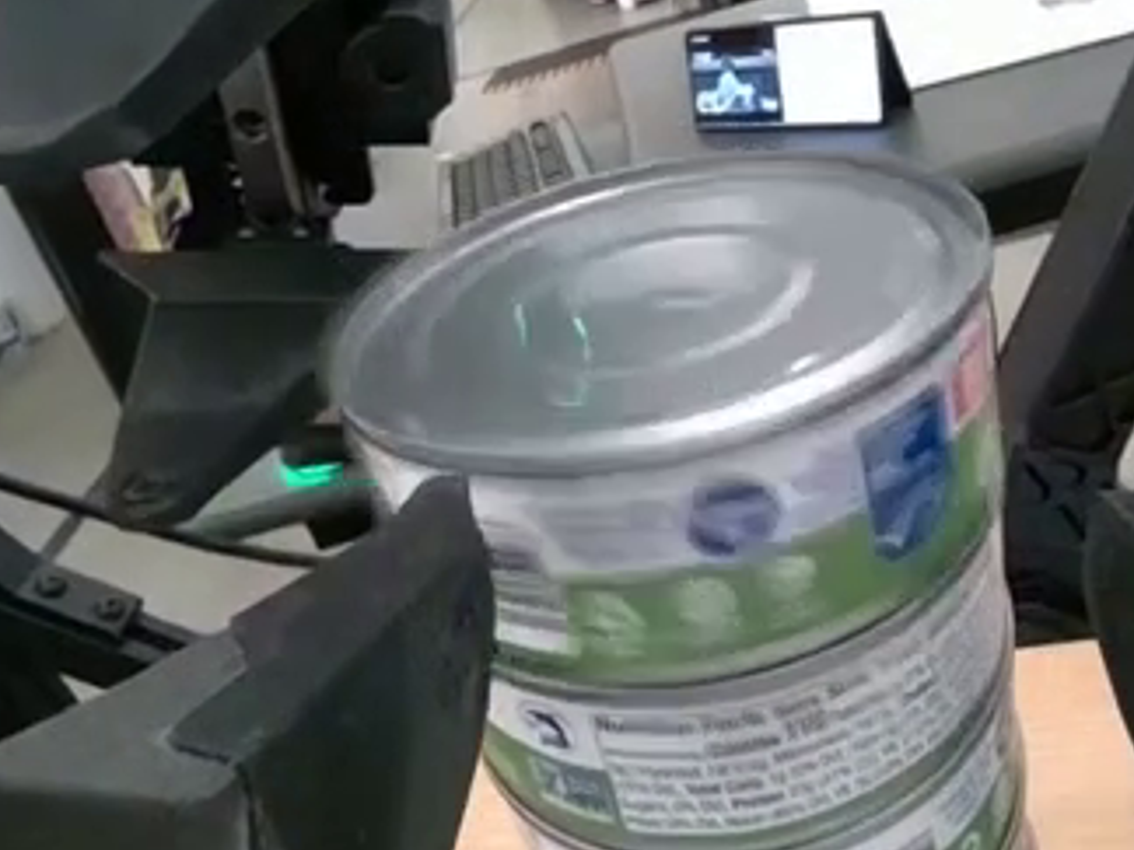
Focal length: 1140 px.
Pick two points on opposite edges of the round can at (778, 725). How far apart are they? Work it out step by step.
True span ≈ 6.9 cm
Endpoints: (512, 799), (1008, 663)
Span in the image = sqrt((1008 - 512)^2 + (799 - 663)^2) = 514 px
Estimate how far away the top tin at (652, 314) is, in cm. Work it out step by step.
True span ≈ 7.3 cm
Endpoints: (333, 390), (987, 236)
Span in the image = sqrt((987 - 333)^2 + (390 - 236)^2) = 672 px
Depth = focal length * true span / span in the image = 1140 * 7.3 / 672 = 12.4 cm
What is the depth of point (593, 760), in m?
0.14
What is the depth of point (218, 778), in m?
0.06
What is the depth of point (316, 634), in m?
0.07
